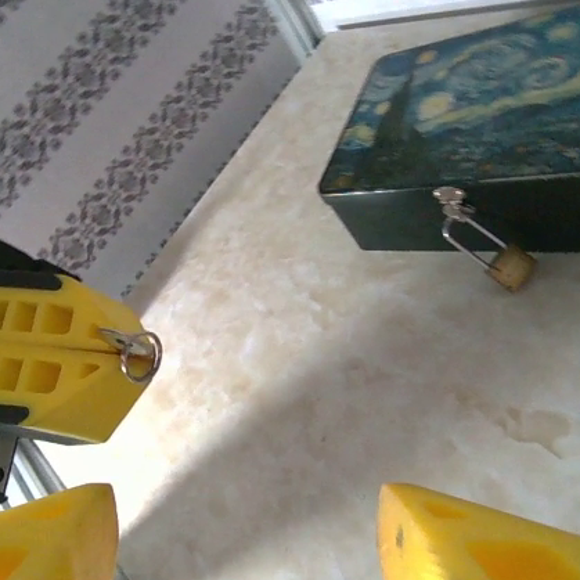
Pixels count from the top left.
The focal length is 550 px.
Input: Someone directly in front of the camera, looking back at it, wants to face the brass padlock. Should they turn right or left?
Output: left
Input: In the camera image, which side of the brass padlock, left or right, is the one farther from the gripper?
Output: right
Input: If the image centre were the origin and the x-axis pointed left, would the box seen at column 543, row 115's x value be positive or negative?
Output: negative
